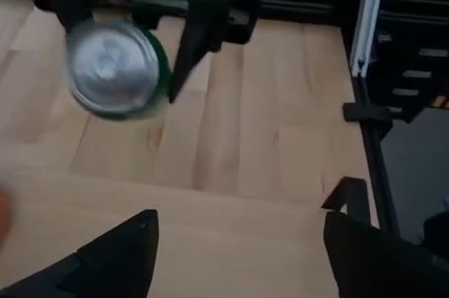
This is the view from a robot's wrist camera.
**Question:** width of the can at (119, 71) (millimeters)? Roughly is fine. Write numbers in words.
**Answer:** sixty-three millimetres

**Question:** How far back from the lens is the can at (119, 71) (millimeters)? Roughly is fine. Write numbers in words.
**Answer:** two hundred five millimetres

